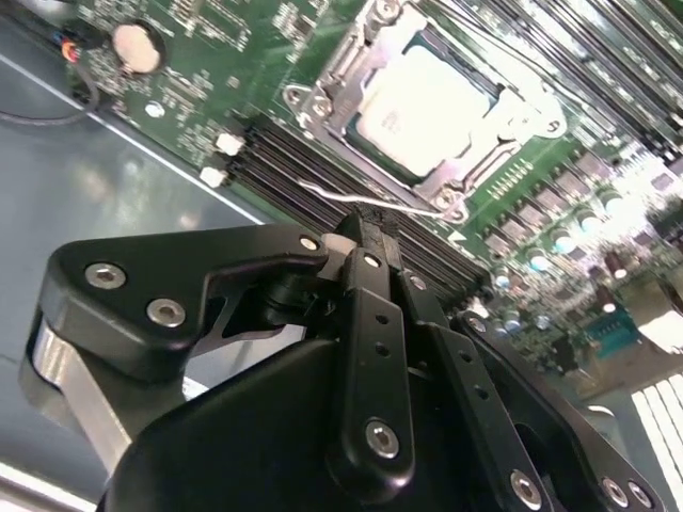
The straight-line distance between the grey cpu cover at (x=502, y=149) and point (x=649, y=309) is 10.2 cm.
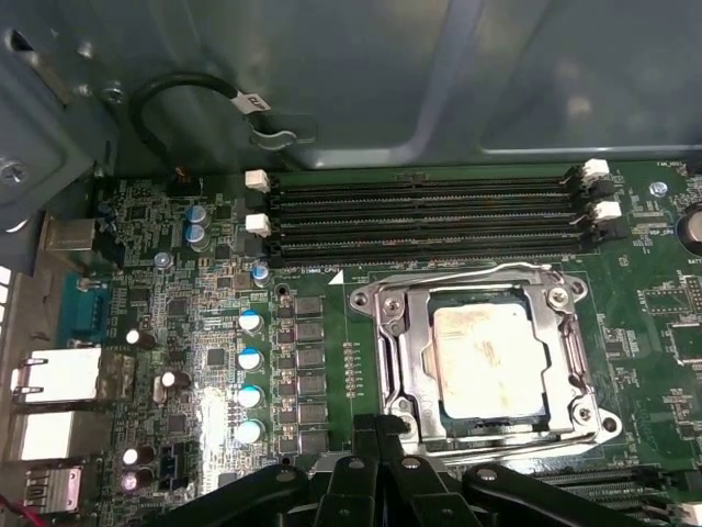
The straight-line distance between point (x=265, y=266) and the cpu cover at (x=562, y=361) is 12.5 cm.
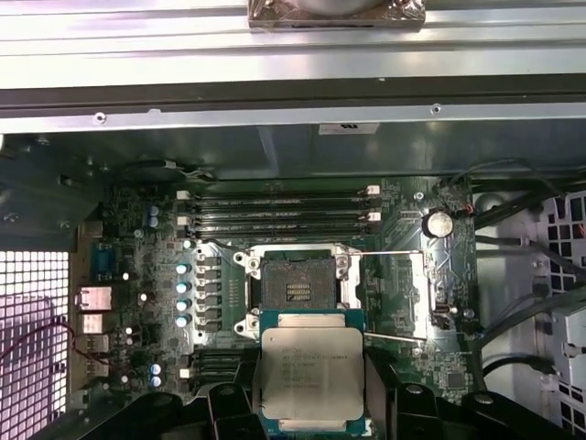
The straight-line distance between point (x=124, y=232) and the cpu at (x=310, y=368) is 21.0 cm.
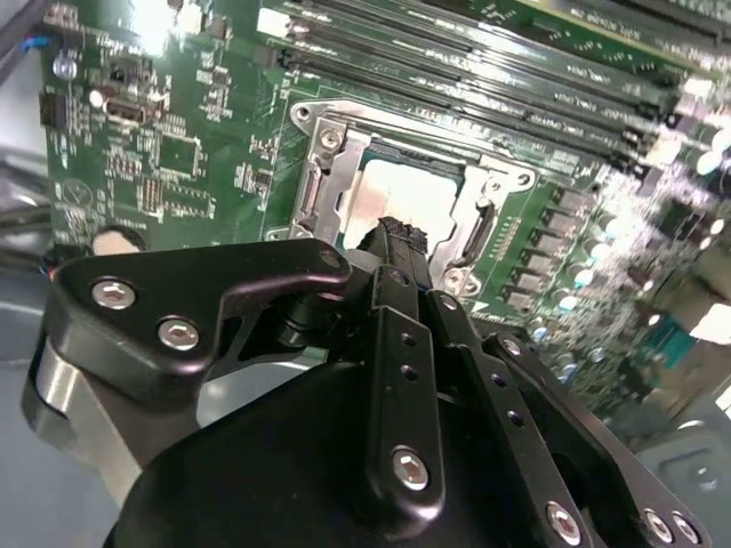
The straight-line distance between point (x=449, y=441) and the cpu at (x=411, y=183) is 12.0 cm.
